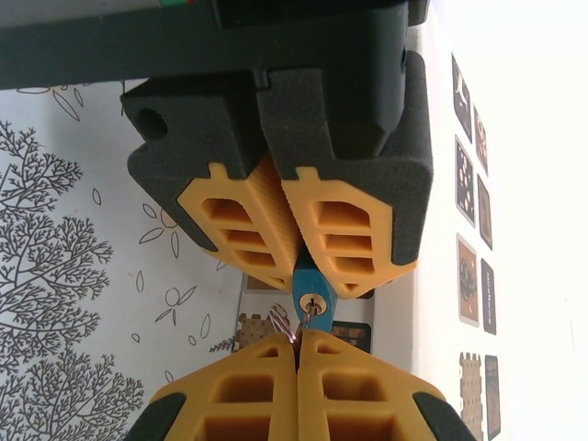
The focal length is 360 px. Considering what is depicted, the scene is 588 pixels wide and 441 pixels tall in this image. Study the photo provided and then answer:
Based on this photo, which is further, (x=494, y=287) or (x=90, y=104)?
(x=494, y=287)

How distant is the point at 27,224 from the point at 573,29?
58.0 centimetres

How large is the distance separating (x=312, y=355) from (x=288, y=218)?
32 millimetres

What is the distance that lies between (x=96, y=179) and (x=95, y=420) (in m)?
0.078

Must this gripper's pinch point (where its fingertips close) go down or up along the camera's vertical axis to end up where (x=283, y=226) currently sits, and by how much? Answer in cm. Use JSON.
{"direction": "up", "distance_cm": 3.3}

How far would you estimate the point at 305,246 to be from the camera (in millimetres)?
101

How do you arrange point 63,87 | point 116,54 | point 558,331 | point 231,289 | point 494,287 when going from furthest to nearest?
point 558,331 > point 494,287 > point 231,289 > point 63,87 > point 116,54

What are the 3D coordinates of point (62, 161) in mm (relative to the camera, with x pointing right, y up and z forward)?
(-73, 18, 113)

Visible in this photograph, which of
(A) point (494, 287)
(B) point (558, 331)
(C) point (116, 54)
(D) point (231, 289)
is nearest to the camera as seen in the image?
(C) point (116, 54)

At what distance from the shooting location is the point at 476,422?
0.510ft

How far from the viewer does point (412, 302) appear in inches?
4.47

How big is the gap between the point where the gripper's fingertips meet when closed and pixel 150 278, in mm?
68

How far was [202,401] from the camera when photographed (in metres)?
0.062

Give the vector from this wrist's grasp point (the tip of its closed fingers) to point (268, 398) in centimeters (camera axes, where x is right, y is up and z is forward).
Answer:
(-0.6, -0.2, -2.0)

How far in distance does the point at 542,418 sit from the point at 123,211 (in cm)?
59.6

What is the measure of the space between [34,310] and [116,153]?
0.183 feet

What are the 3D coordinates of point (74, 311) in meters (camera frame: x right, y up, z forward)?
(-0.069, -0.029, 0.112)

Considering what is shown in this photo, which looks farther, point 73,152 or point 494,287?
point 494,287

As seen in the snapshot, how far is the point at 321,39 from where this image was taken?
0.042 metres

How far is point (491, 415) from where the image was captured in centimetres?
18.0

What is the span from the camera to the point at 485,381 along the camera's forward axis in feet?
0.581

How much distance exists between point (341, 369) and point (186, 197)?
47mm

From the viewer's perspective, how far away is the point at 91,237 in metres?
0.118

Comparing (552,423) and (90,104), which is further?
(552,423)

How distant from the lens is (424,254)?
123 millimetres

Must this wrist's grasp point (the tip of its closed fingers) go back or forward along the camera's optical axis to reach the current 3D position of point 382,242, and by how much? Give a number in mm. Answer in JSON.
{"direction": "back", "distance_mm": 18}

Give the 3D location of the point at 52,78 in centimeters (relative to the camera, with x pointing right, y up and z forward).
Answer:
(-3.8, 2.2, 5.6)
